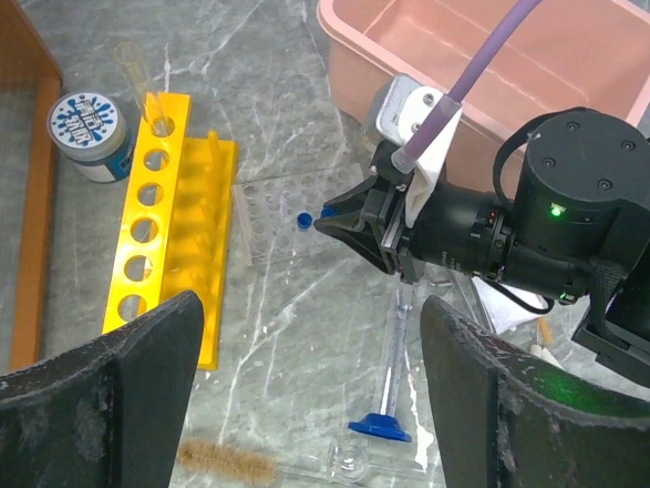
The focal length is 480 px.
In this image, the depth of the spot at (x=57, y=90) is roughly 50.0 cm.
Looking through the camera, the spot at (x=349, y=71) is about 45.7 cm away.
The depth of the spot at (x=228, y=109) is 53.5 cm.
The depth at the spot at (x=568, y=400) is 6.8 cm.
The camera's distance to the spot at (x=193, y=107) comes out to 53.1 cm.
The range from the camera to the spot at (x=533, y=264) is 28.5 cm.
The depth of the spot at (x=23, y=193) is 48.0 cm.
